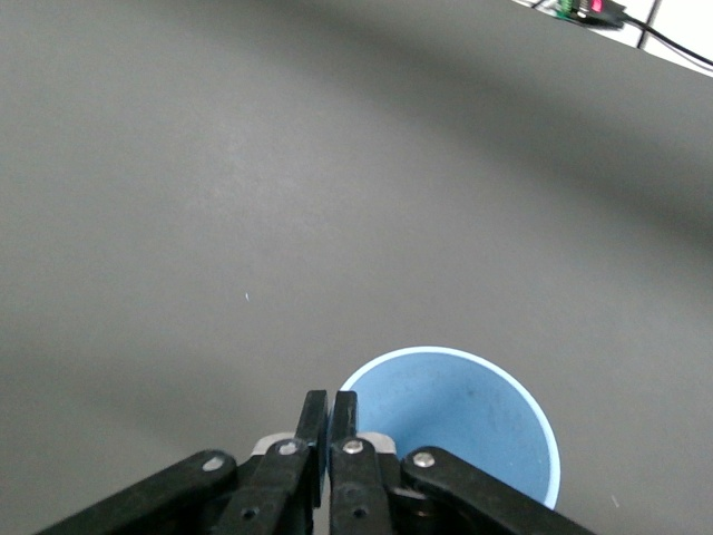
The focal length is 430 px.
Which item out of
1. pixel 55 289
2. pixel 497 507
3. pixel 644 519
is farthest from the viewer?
pixel 55 289

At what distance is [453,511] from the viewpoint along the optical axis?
0.320 feet

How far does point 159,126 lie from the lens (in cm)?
52.4

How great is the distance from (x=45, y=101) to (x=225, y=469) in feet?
2.004

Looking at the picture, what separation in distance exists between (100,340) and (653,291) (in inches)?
24.71

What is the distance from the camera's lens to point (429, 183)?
0.507 m

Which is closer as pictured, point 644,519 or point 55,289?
point 644,519

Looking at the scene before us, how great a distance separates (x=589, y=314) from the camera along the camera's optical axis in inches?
18.96

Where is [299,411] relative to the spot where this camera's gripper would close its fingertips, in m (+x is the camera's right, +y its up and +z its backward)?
(-0.056, -0.090, -0.306)

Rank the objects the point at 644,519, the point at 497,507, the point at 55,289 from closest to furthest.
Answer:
the point at 497,507
the point at 644,519
the point at 55,289

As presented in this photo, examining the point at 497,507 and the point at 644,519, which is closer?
the point at 497,507

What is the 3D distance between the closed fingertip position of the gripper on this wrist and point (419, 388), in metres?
0.054

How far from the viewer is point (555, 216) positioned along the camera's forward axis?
498 mm

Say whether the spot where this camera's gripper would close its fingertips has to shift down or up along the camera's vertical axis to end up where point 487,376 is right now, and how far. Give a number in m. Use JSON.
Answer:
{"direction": "up", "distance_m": 0.020}

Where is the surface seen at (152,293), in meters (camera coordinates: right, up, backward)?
(-0.238, -0.024, -0.493)

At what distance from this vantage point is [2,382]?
0.479 m

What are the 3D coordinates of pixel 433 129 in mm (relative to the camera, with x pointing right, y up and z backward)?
(89, 171, -516)

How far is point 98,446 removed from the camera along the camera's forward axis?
468mm

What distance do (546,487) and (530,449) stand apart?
18 mm

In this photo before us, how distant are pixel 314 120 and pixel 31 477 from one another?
0.507 meters

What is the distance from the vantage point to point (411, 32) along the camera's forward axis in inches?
21.08

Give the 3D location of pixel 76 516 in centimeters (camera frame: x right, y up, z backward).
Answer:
(-6.1, -5.3, -9.2)

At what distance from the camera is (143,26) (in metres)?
0.544

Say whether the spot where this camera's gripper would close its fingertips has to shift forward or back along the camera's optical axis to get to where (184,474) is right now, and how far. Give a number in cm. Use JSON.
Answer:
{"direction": "back", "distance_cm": 5.8}

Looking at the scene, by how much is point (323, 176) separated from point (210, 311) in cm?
20.3

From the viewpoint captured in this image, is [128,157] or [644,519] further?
[128,157]

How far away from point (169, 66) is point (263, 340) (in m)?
0.362
